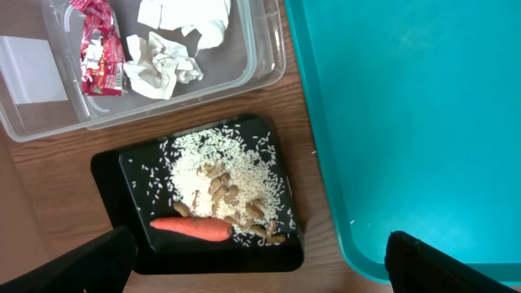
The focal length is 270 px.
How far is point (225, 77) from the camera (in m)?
0.311
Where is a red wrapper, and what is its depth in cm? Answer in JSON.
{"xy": [102, 56], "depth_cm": 32.8}
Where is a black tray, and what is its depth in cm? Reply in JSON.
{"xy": [174, 253], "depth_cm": 40.2}
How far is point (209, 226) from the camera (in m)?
0.347
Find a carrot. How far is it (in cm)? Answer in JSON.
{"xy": [210, 229], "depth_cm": 34.6}
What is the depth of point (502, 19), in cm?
21.9
